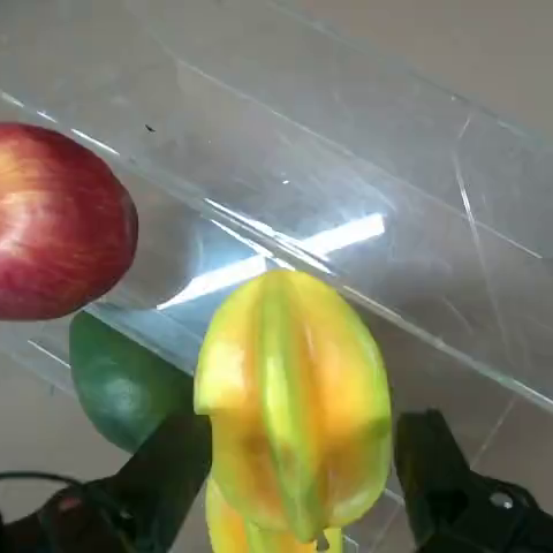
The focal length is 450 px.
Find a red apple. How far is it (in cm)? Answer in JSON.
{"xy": [43, 222], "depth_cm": 15.5}
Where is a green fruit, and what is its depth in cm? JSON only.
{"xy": [128, 384], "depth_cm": 23.2}
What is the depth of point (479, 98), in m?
0.292
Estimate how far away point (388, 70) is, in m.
0.297
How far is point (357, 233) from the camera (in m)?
0.302
